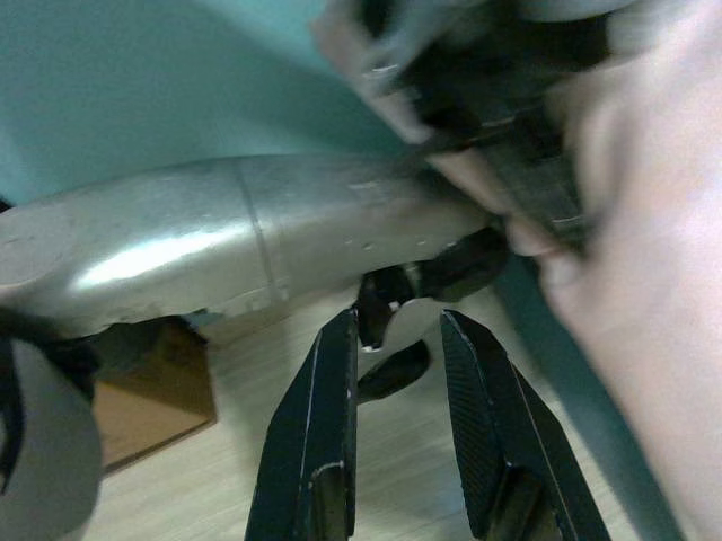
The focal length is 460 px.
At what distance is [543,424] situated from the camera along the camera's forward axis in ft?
0.246

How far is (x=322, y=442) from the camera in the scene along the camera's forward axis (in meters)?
0.070

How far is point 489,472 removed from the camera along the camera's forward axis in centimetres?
7.2

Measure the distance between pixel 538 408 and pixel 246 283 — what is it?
0.189 m

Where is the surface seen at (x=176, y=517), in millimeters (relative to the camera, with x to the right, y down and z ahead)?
(-253, 356, 646)

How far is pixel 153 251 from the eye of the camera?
8.50 inches

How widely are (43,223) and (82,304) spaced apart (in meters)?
0.042

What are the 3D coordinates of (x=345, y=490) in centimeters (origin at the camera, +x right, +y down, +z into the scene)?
(-0.2, 3.4, 7.0)

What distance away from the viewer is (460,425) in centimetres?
9.0

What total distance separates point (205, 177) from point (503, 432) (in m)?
0.206

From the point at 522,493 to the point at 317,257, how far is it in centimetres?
20.3

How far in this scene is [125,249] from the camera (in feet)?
0.695

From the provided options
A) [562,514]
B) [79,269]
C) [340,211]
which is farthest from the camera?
[340,211]

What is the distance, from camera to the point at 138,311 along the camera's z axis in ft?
0.747

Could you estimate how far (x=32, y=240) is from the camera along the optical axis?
0.206 metres

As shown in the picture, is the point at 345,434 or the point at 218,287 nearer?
the point at 345,434

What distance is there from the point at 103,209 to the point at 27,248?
0.035m

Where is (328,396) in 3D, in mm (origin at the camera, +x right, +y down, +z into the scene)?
(-5, 22, 78)

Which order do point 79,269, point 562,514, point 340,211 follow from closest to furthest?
point 562,514
point 79,269
point 340,211

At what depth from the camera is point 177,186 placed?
0.755 ft

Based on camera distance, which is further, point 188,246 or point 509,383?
point 188,246

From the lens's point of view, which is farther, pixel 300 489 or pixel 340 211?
pixel 340 211

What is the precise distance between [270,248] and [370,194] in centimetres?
6.7
